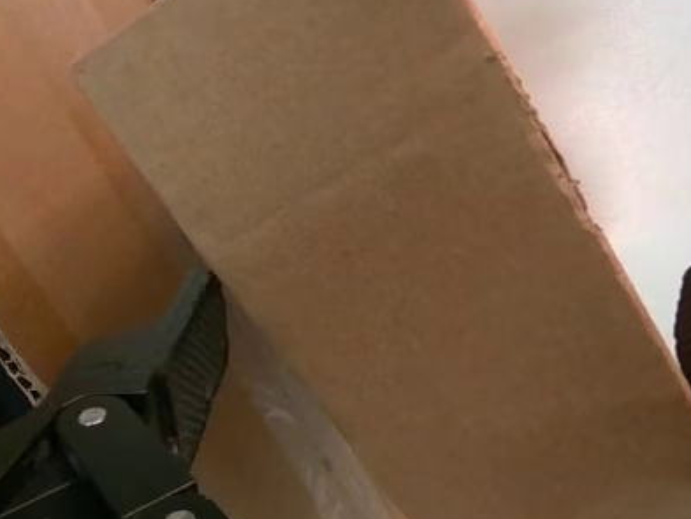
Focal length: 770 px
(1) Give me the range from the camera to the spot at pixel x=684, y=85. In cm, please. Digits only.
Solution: 33.3
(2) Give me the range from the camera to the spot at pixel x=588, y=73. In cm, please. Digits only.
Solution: 33.3
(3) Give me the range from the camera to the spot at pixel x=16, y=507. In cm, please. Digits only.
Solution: 10.0
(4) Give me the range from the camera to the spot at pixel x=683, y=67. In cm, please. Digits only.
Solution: 32.9
